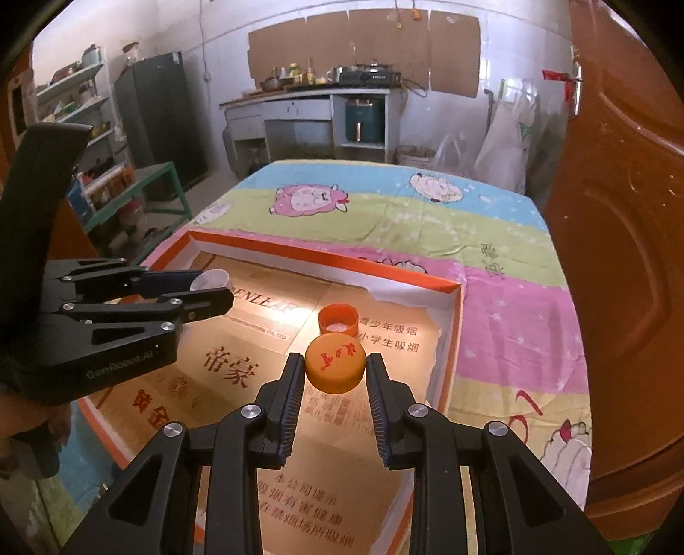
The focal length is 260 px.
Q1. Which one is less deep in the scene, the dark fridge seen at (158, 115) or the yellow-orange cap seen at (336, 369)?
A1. It's the yellow-orange cap.

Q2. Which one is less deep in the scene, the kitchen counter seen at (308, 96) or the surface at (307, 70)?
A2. It's the kitchen counter seen at (308, 96).

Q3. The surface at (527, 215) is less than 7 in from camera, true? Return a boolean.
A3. False

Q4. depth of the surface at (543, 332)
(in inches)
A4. Maybe 7.4 in.

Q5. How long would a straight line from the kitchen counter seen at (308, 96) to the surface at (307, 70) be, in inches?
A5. Best guess: 22.1 in.

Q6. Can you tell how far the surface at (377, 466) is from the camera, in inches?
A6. I'd say 5.2 in.

